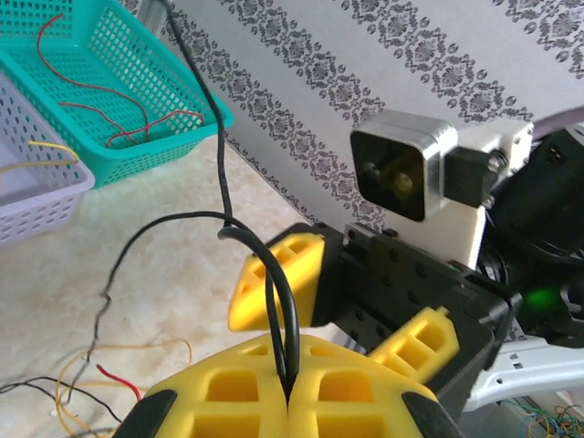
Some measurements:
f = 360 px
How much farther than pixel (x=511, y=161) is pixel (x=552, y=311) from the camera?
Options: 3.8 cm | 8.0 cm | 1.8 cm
8.0 cm

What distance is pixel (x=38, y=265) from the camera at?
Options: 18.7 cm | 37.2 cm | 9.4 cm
37.2 cm

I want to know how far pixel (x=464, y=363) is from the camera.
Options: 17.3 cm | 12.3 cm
12.3 cm

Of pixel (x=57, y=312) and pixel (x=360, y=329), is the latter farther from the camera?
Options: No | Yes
No

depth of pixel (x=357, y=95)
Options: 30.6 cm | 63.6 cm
63.6 cm

